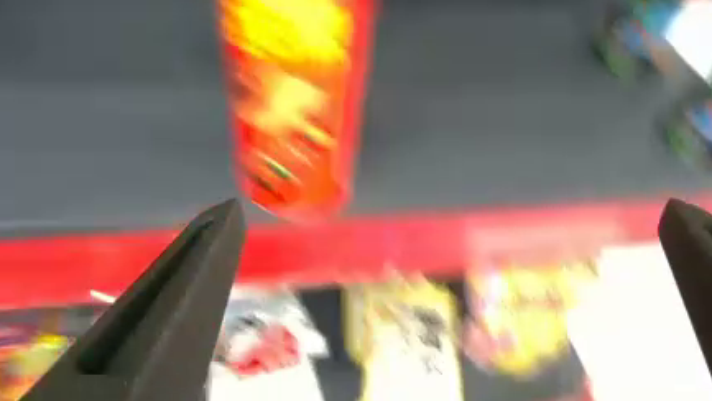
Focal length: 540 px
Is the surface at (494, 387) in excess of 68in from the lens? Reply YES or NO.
NO.

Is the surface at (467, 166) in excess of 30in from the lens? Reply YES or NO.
NO.

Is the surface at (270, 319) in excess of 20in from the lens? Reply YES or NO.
YES.

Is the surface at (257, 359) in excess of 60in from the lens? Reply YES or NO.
NO.

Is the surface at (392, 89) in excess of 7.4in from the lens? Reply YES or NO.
YES.

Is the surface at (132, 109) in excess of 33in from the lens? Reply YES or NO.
NO.

